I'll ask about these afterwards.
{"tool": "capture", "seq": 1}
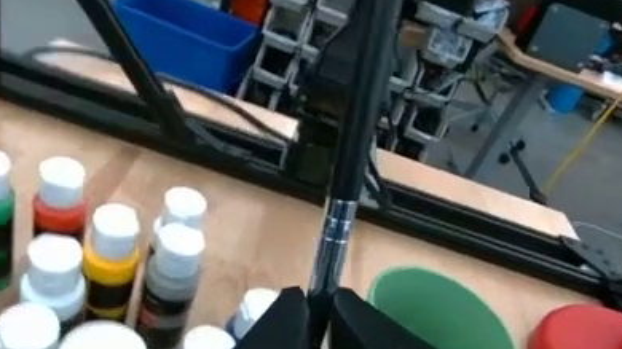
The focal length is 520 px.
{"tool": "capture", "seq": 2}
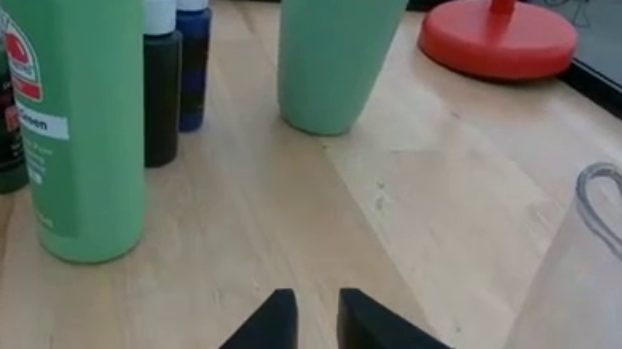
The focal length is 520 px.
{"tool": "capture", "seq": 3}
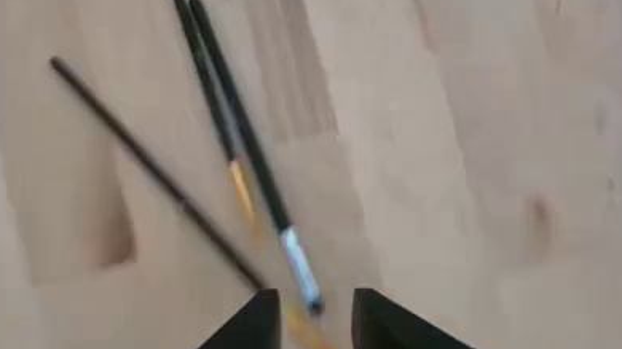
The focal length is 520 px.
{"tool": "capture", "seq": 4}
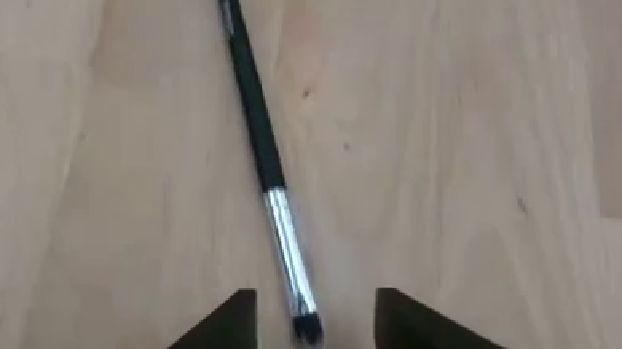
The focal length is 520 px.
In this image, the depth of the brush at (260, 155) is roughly 5 inches.
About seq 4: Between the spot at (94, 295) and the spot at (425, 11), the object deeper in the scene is the spot at (425, 11).
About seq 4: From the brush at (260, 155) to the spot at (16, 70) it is 3 inches.
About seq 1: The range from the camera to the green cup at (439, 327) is 12 inches.
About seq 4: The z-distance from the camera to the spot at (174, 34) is 6 inches.
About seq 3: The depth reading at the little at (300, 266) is 8 inches.
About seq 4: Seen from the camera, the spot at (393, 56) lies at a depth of 6 inches.
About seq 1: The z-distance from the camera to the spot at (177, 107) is 20 inches.
